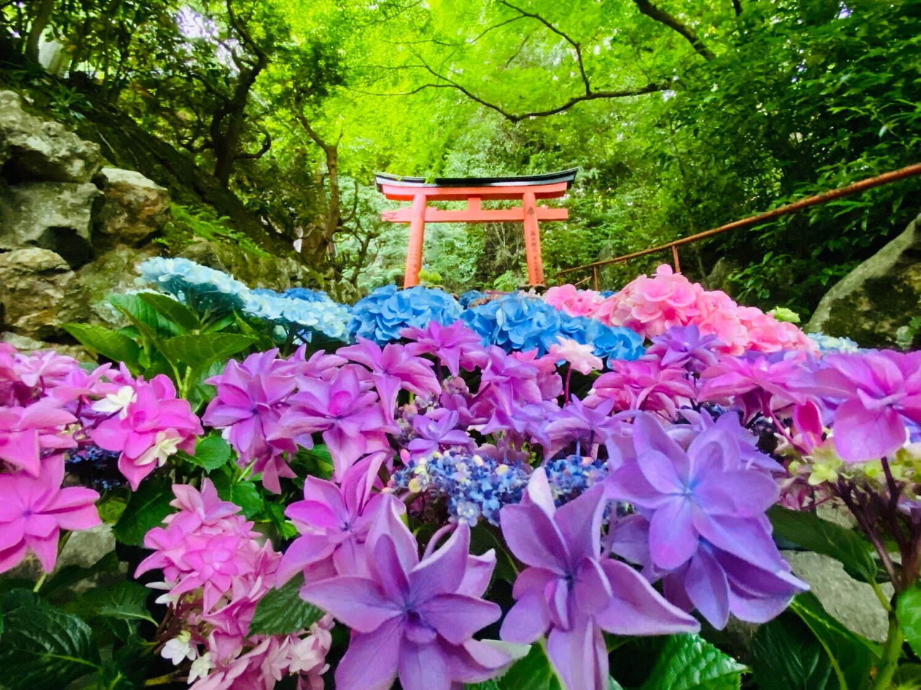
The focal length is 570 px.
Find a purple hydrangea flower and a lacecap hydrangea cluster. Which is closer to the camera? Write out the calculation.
Purple hydrangea flower: pixel (701, 521), depth ~ 26.5 cm
Lacecap hydrangea cluster: pixel (248, 301), depth ~ 65.1 cm
Depths: 26.5 < 65.1
Answer: purple hydrangea flower
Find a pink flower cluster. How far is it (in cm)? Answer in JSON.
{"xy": [681, 310], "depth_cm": 73.5}
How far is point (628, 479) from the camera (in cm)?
27.5
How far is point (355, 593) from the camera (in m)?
0.263
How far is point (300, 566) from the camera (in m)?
0.296
